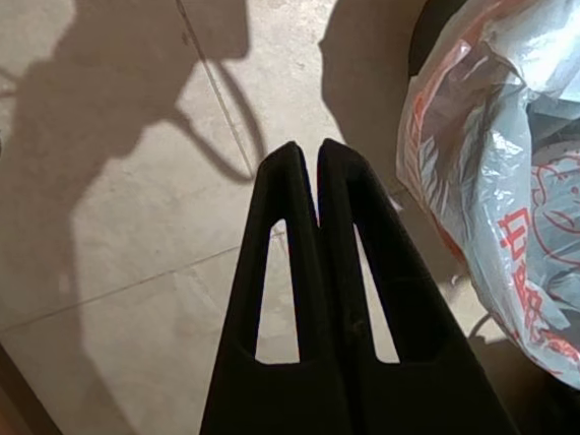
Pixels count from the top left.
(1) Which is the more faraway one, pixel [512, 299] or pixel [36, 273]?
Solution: It would be pixel [36, 273].
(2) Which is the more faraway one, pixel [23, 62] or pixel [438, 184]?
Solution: It would be pixel [23, 62].
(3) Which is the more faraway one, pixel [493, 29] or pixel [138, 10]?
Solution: It would be pixel [138, 10].
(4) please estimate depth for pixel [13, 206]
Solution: It's roughly 59.6 cm from the lens.
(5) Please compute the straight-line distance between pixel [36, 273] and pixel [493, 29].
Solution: Estimated: 49.6 cm.
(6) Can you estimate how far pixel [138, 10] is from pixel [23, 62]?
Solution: Roughly 10.9 cm in a straight line.
